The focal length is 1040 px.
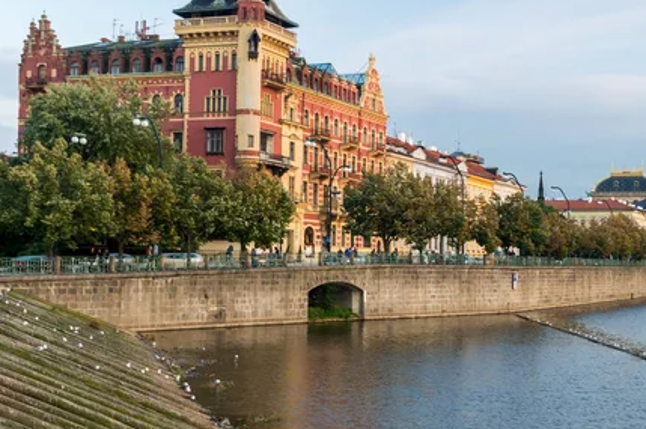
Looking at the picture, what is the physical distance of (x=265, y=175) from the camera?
79225 millimetres

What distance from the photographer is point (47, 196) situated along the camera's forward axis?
60100mm

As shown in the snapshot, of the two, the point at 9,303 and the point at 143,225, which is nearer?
the point at 9,303

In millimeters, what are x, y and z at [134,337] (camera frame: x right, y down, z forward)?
(-10211, 6705, 56415)

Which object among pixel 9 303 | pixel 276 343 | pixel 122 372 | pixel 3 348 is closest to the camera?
pixel 3 348

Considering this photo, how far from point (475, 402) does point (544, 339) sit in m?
30.9

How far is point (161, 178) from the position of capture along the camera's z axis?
66.7 metres

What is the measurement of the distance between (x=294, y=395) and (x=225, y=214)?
28.8 metres

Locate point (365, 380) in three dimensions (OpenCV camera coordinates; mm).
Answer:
(2064, 8107, 50572)

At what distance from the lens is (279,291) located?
74.1 meters

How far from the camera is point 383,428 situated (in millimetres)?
38845

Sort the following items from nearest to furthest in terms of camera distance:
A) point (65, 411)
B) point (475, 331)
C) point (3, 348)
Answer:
point (65, 411), point (3, 348), point (475, 331)

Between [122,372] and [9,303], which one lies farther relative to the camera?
[9,303]

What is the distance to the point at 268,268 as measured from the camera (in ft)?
239

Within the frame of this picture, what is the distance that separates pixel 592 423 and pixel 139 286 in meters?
31.0

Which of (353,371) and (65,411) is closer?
(65,411)

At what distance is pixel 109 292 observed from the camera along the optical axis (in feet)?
200

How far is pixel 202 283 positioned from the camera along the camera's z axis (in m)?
68.0

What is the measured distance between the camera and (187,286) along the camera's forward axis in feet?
220

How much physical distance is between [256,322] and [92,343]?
2832 centimetres

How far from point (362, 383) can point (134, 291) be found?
1913cm

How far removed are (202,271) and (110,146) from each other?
13.7m

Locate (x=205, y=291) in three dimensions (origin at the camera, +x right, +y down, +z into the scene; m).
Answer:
(-7.71, 5.04, 68.16)
